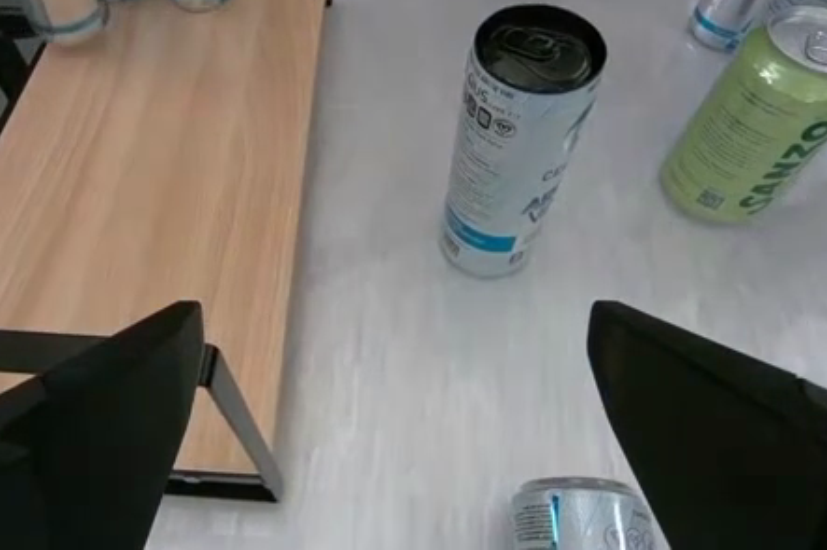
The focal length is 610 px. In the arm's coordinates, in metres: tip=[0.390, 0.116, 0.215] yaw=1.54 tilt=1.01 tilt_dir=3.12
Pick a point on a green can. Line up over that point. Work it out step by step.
Green can: at (799, 81)
Where the gripper would land: (369, 546)
Error right in the image ≈ 0.218 m
Error up in the image ≈ 0.183 m
Image right, in the arm's axes = (cos(yaw), sin(yaw)) = (cos(1.54), sin(1.54)) = (0.031, 1.000)
Image up, in the arm's axes = (-sin(yaw), cos(yaw)) = (-1.000, 0.031)
Move = error right × image right + error up × image up = 0.218 × (0.031, 1.000) + 0.183 × (-1.000, 0.031) = (-0.176, 0.224) m
New position = tip + move = (0.390, 0.116) + (-0.176, 0.224) = (0.214, 0.340) m
Length of the move = √((-0.176)² + 0.224²) = 0.285 m
Lined up already (within 0.02 m)? 0.285 ≥ 0.02, so no
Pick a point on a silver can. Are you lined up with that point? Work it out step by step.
Silver can: at (579, 513)
Where the gripper would land: (369, 546)
Error right in the image ≈ 0.083 m
Error up in the image ≈ 0.002 m
Image right, in the arm's axes = (cos(yaw), sin(yaw)) = (cos(1.54), sin(1.54)) = (0.031, 1.000)
Image up, in the arm's axes = (-sin(yaw), cos(yaw)) = (-1.000, 0.031)
Move = error right × image right + error up × image up = 0.083 × (0.031, 1.000) + 0.002 × (-1.000, 0.031) = (0.001, 0.083) m
New position = tip + move = (0.390, 0.116) + (0.001, 0.083) = (0.391, 0.199) m
Length of the move = √(0.001² + 0.083²) = 0.083 m
Lined up (within 0.02 m)? 0.083 ≥ 0.02, so no
